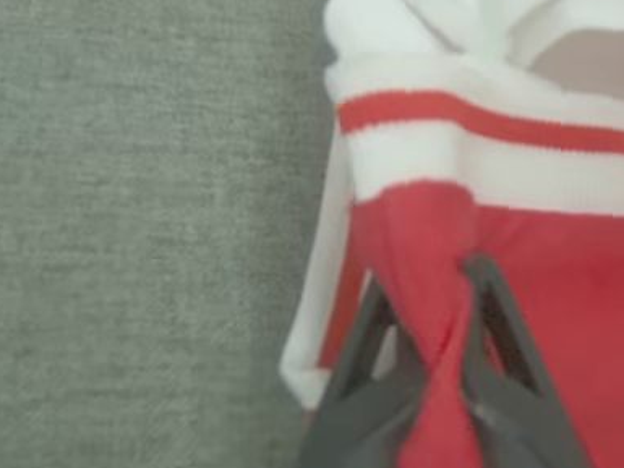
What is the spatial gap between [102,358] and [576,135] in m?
0.081

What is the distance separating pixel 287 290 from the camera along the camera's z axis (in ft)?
0.420

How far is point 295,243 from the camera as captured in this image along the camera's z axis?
133 mm

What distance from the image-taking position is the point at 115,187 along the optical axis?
0.436ft

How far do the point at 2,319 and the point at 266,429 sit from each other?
41mm

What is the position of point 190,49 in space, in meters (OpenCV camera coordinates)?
(-0.023, -0.035, 0.153)

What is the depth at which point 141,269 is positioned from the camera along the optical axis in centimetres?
12.6

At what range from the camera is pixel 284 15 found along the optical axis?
0.162 metres

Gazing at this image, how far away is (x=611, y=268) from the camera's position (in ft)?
0.424

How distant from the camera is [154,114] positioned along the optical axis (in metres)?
0.142

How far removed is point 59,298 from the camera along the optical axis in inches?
4.77

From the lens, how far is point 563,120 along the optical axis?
12.1 centimetres

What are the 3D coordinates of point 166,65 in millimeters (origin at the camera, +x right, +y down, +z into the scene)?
(-26, -31, 149)

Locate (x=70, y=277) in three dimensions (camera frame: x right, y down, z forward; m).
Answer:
(-0.036, 0.007, 0.123)

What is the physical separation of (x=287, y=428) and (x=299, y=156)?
0.051m
